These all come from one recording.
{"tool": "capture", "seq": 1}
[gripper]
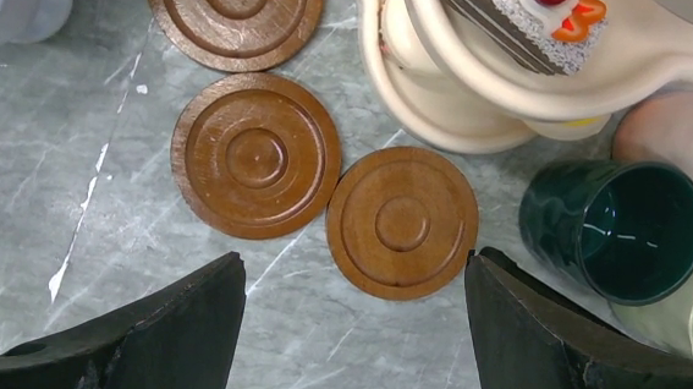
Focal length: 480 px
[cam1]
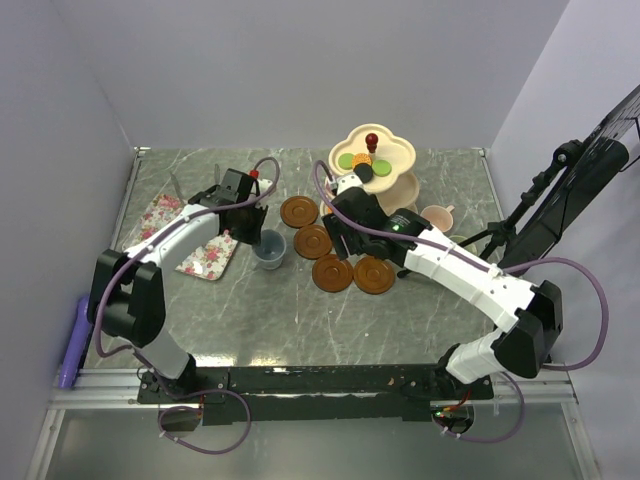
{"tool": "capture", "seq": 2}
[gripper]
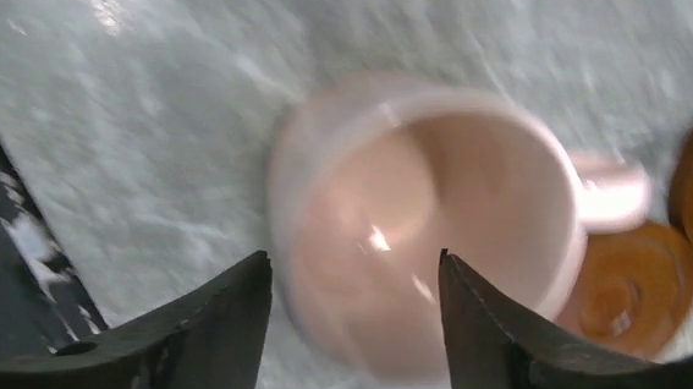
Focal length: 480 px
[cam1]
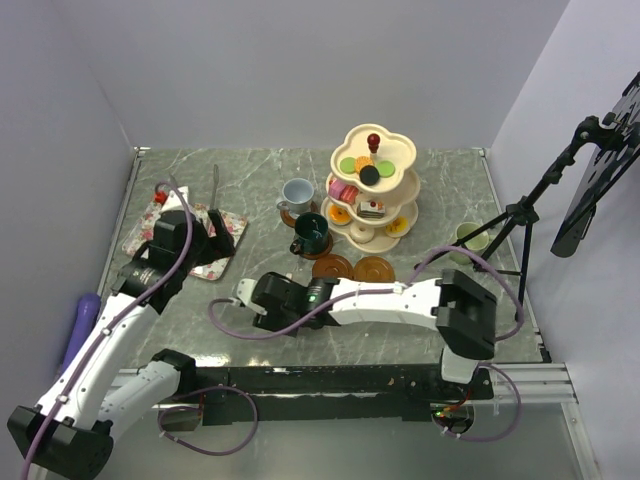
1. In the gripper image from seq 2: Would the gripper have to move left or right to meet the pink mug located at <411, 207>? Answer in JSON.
{"result": "right"}
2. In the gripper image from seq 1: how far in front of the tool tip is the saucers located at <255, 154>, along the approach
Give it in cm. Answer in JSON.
{"result_cm": 14.8}
